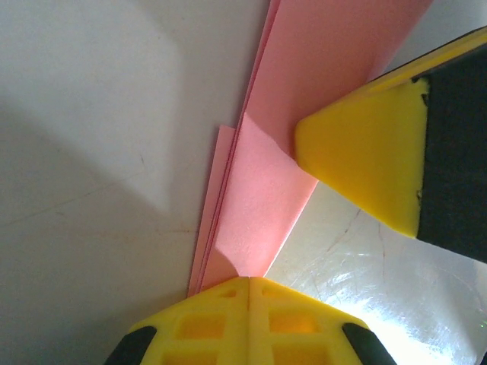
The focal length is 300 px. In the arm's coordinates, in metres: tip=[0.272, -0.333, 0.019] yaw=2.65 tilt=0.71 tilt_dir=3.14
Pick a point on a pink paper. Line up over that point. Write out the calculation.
Pink paper: at (327, 46)
Spot straight below the gripper: (243, 289)
Error right in the picture: about 0.033 m
Error up in the picture: about 0.079 m
Picture right, in the arm's axes = (cos(yaw), sin(yaw)) = (cos(2.65), sin(2.65)) = (-0.882, 0.472)
Picture up, in the arm's axes = (-sin(yaw), cos(yaw)) = (-0.472, -0.882)
Move = error right * picture right + error up * picture up = 0.033 * (-0.882, 0.472) + 0.079 * (-0.472, -0.882) = (-0.066, -0.054) m
Goal = tip + move = (0.272, -0.333) + (-0.066, -0.054) = (0.206, -0.387) m
Length of the move = sqrt((-0.066)^2 + (-0.054)^2) = 0.085 m
Lined up before the move (within 0.02 m)? 0.085 >= 0.02, so no
